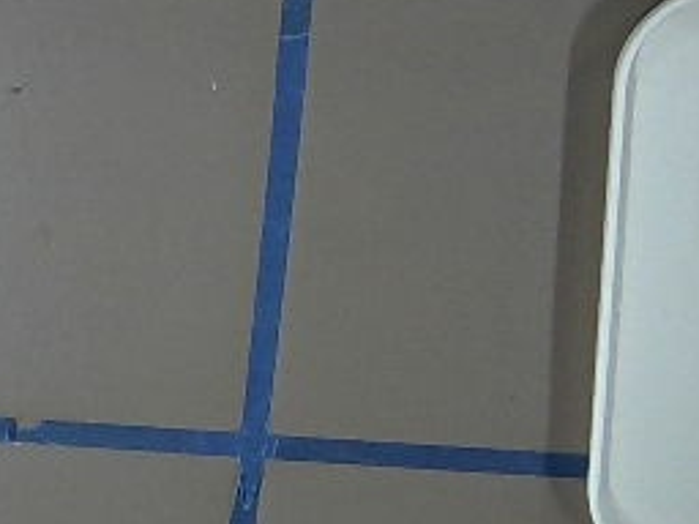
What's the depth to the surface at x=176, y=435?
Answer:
0.474 meters
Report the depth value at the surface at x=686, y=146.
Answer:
0.453 meters
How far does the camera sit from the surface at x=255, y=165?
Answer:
0.440 meters
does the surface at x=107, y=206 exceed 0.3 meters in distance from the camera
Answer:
Yep
